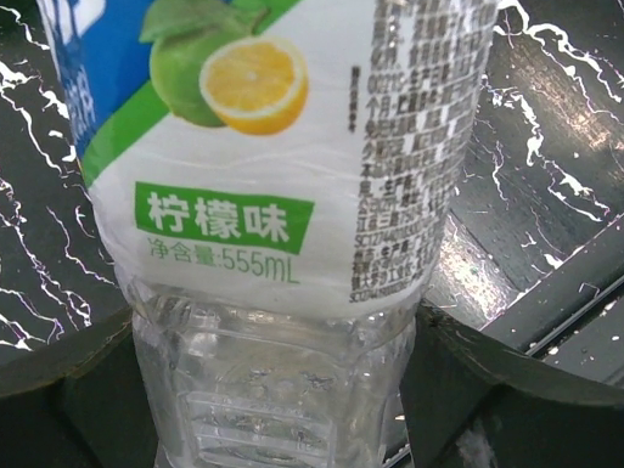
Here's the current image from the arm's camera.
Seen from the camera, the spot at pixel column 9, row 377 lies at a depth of 72 millimetres.
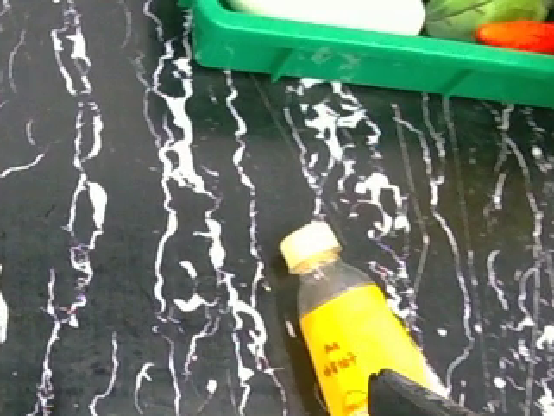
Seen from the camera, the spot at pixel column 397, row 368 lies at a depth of 348 millimetres.
